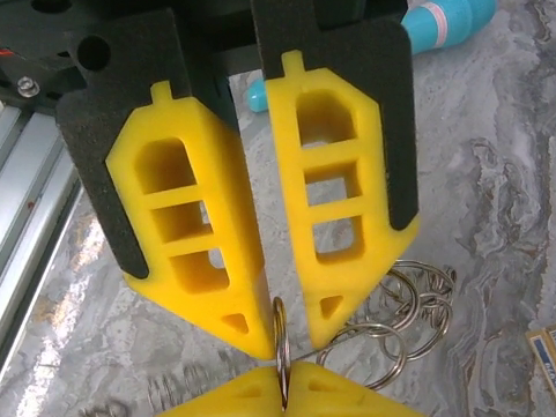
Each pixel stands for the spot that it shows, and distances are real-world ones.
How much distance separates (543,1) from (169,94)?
513 millimetres

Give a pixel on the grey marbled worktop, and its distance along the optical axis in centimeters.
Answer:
(555, 172), 35.7 centimeters

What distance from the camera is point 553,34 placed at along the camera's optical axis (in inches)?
17.21

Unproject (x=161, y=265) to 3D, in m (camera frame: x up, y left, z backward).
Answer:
(-0.012, 0.024, -0.092)

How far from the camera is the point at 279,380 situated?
8.2 centimetres

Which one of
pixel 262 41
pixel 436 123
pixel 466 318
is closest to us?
pixel 262 41

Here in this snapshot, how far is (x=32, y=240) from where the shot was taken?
10.54 inches

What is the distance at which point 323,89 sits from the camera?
0.080 meters

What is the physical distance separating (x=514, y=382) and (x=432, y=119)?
0.657ft

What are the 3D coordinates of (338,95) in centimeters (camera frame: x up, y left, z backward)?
(2.0, -1.1, -8.0)

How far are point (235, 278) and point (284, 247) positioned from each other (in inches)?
7.80

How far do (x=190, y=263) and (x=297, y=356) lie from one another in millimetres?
182

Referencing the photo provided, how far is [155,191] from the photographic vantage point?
0.291ft

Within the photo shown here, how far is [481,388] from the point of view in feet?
0.881

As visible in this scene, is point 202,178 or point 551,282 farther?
point 551,282

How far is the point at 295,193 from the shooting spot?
0.280 feet

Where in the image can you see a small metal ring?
(280, 340)

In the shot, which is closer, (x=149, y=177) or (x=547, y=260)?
(x=149, y=177)

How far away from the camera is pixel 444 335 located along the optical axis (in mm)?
278
